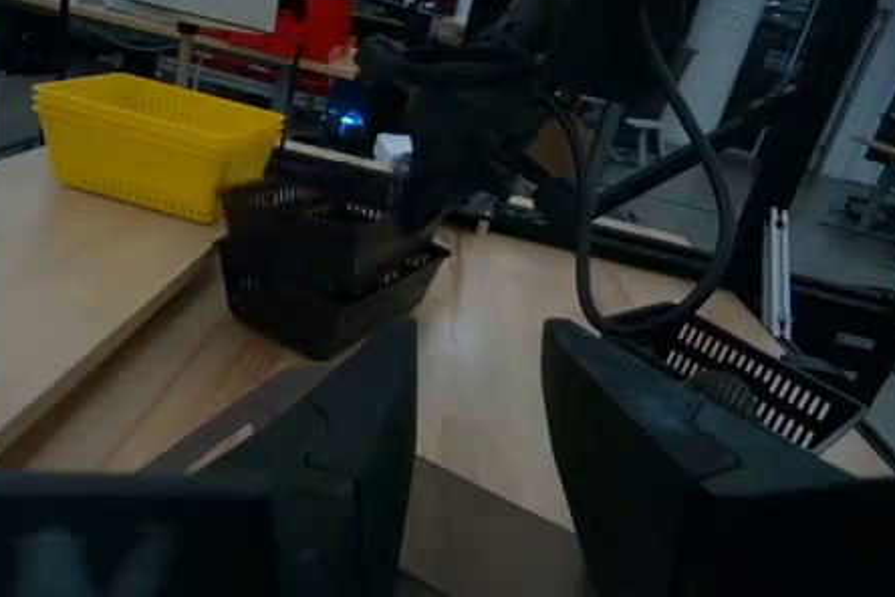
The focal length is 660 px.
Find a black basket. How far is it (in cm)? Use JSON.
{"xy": [315, 321], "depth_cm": 41.1}
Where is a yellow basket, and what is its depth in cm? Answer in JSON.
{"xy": [154, 144], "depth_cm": 46.4}
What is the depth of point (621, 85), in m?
0.348
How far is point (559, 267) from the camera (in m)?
0.703
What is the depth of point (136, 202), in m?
0.496
